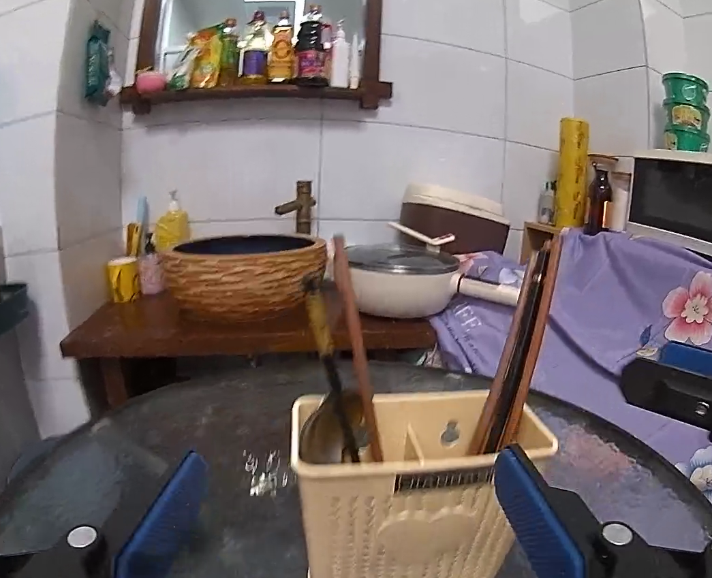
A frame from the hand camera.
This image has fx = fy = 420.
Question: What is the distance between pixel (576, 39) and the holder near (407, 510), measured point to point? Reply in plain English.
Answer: Somewhere around 164.7 cm.

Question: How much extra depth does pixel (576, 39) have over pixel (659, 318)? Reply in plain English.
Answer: Roughly 45.7 cm.

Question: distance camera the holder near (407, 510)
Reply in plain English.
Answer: 19.1 cm, roughly.

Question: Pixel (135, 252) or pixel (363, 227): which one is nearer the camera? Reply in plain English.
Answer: Pixel (135, 252) is nearer the lens.

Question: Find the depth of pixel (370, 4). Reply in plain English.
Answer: Maybe 105.5 cm.

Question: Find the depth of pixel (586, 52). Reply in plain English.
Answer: It's 114.9 cm away.

